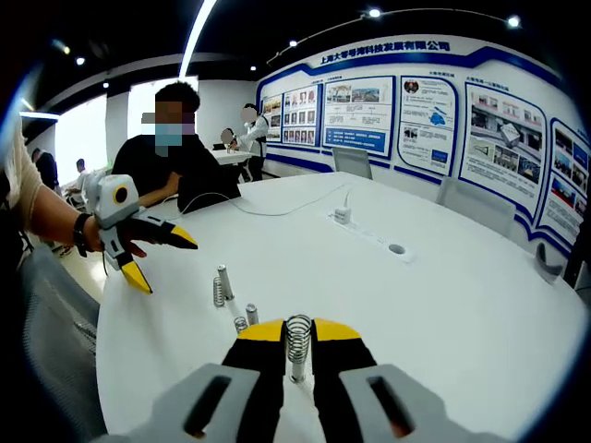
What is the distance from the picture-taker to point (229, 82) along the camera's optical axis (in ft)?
11.56

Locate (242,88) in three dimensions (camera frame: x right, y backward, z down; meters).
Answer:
(-1.412, -3.771, -3.480)

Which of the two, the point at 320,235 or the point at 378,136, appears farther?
the point at 378,136

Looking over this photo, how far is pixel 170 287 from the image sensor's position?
0.26 meters

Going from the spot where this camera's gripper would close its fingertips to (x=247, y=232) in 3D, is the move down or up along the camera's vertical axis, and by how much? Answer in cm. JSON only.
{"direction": "up", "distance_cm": 5.3}

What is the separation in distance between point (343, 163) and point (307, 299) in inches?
56.79

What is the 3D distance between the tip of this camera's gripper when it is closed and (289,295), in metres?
0.15

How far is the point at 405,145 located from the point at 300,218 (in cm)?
193.1

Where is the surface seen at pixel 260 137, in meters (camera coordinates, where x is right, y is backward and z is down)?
(-0.509, -2.353, -1.196)

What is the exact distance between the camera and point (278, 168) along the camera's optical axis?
409.0 centimetres

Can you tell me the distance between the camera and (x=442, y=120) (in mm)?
1317

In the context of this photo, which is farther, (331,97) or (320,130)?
(320,130)

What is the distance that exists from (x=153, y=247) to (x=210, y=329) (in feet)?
0.92

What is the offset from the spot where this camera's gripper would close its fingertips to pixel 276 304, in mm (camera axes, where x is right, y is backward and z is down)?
(-36, -133, 45)

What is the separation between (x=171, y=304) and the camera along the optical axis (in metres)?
0.23

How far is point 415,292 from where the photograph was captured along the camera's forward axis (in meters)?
0.28

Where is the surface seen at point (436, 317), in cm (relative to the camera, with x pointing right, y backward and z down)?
(21.1, -22.2, 13.7)

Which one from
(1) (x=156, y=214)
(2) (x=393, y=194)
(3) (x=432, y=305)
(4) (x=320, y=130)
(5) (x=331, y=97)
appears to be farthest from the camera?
(4) (x=320, y=130)

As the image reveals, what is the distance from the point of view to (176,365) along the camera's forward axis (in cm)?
14.9

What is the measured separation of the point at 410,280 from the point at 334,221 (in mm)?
257

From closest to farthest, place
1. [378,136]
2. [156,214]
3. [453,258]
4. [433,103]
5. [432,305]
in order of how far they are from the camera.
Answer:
[432,305] < [453,258] < [156,214] < [433,103] < [378,136]

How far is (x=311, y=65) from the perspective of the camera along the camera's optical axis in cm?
241.5

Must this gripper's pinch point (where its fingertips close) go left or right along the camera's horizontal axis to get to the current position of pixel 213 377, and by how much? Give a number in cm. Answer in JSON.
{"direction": "left", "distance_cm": 3.2}

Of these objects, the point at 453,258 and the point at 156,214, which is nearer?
the point at 453,258

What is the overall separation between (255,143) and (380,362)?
261.1 cm

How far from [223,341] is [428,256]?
0.43 m

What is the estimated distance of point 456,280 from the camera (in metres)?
0.29
